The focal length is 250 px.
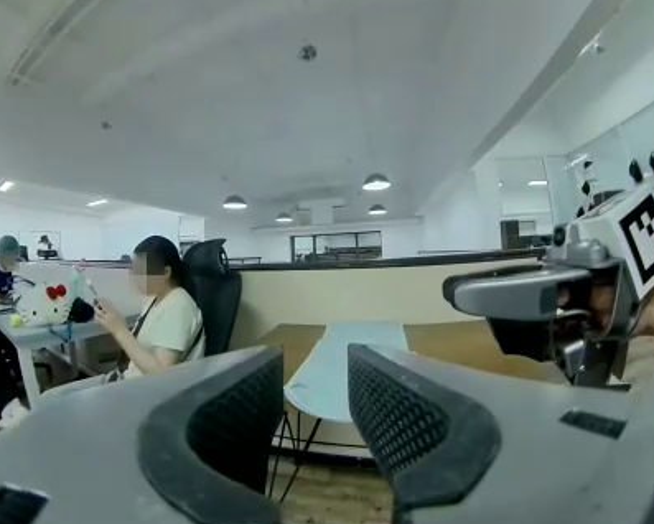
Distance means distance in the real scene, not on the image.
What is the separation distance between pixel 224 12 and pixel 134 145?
2790 mm

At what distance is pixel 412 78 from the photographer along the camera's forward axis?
2.700 m

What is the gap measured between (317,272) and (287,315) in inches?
9.83

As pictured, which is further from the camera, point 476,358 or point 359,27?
point 359,27

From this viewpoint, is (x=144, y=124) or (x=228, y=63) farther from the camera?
(x=144, y=124)

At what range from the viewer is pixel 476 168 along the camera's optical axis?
120.16 inches

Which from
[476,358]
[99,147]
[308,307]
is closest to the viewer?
[476,358]

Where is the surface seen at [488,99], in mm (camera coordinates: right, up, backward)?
(1628, 1542, -1886)

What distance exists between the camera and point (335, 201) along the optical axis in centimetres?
645.1

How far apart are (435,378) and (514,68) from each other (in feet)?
8.061

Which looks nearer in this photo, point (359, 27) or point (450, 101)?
point (359, 27)

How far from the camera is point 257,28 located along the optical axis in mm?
1882

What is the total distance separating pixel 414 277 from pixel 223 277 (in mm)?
812

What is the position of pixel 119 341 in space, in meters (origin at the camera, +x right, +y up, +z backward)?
(-0.746, -0.317, -0.732)

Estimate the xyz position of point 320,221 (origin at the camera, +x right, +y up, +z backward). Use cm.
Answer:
(-17.1, 107.1, -649.7)

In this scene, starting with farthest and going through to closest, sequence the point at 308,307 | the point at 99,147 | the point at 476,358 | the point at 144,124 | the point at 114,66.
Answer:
the point at 144,124, the point at 99,147, the point at 114,66, the point at 308,307, the point at 476,358

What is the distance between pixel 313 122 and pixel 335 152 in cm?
101.5

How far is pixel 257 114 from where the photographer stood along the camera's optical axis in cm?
335.4

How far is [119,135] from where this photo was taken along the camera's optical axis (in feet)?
9.401

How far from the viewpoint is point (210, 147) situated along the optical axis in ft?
13.610

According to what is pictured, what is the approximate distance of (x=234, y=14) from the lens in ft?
5.432

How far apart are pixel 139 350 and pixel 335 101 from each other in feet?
12.131

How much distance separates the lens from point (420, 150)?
4.395 meters
